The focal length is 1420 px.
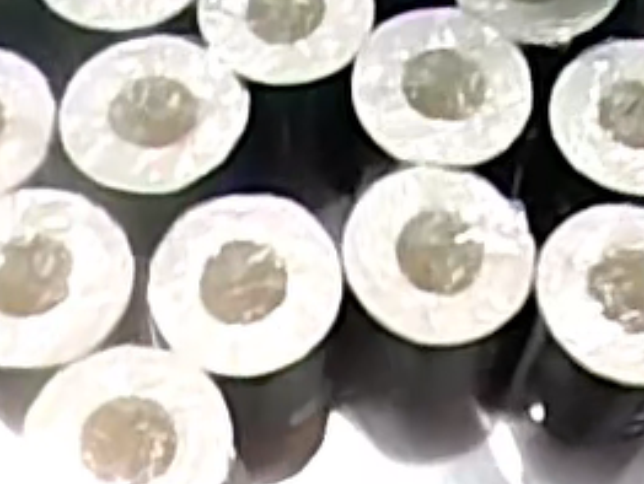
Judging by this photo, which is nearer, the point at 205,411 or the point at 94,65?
the point at 205,411

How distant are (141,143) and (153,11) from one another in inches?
3.22

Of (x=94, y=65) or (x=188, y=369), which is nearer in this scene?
(x=188, y=369)

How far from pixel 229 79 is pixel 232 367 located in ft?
0.505

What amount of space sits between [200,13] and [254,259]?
0.480ft

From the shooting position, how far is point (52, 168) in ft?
2.334

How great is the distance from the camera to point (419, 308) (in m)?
0.676

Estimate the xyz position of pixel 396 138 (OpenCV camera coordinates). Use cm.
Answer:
(3.8, -5.2, 71.1)

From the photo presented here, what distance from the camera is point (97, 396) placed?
663 mm

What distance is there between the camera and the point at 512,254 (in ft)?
2.255

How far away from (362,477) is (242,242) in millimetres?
180

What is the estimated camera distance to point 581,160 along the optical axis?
2.322 ft

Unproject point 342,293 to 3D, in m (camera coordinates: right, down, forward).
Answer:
(0.010, 0.025, 0.682)

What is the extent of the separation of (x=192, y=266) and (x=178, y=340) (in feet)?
0.124

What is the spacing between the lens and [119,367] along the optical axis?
0.666 meters

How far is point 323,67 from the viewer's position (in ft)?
2.427

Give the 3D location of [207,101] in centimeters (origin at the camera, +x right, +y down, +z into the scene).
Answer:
(-5.8, -7.1, 72.5)

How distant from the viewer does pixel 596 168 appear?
0.705 metres

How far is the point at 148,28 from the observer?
29.47 inches

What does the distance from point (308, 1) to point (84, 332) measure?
0.213 metres
